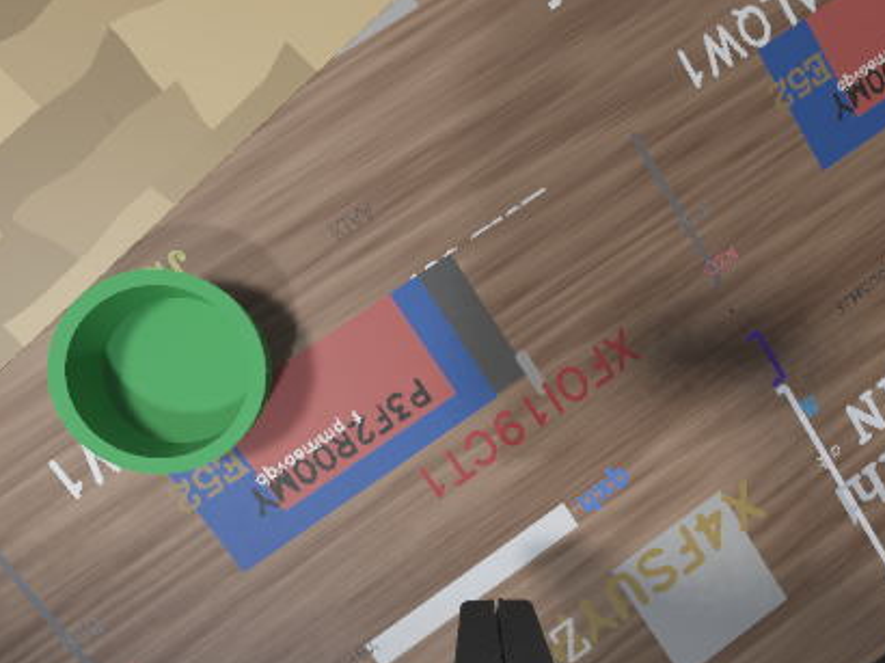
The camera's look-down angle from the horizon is 84°.
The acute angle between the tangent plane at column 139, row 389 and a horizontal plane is 0°.
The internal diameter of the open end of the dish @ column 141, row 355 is 4.3 cm.
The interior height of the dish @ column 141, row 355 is 1.5 cm.
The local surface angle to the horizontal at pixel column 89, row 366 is 82°.
